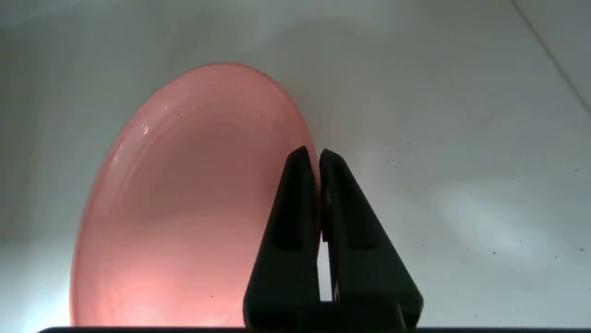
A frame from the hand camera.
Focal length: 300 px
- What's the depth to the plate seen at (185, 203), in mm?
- Depth: 166 mm.
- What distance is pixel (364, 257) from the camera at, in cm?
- Estimated at 7.6 cm.
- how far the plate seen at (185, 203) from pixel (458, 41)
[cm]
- Just about 19.0 cm.
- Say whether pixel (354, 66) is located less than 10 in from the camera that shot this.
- yes
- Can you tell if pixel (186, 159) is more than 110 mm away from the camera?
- yes
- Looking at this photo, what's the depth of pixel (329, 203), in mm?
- 95 mm or so.
